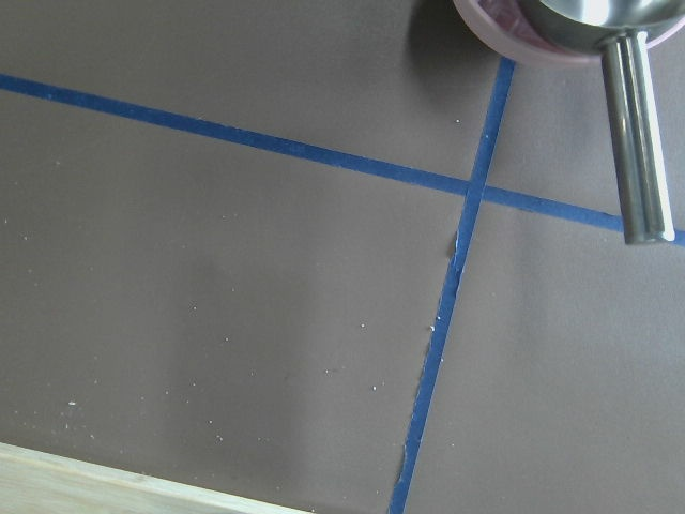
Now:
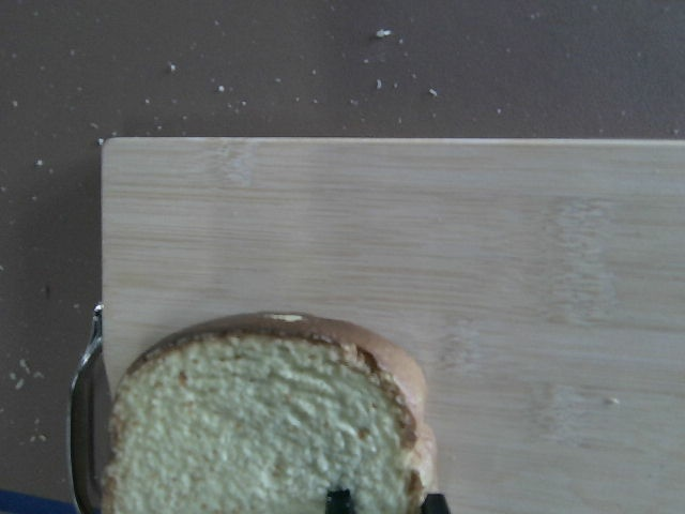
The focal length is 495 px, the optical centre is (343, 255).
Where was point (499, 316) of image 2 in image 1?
out of view
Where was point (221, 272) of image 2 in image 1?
out of view
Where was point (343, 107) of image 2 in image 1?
[46, 433]
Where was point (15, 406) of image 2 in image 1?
out of view
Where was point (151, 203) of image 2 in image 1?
out of view
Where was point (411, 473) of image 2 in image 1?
out of view
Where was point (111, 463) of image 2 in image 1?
out of view
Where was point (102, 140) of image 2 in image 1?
out of view
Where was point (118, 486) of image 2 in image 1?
out of view
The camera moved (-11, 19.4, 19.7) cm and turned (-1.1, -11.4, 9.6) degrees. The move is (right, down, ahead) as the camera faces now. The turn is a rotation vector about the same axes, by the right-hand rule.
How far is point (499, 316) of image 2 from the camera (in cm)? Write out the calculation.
Match in image 1: out of view, so can't triangulate
Estimated depth ~ 15.6 cm
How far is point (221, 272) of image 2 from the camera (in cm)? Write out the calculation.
Match in image 1: out of view, so can't triangulate
Estimated depth ~ 17.4 cm
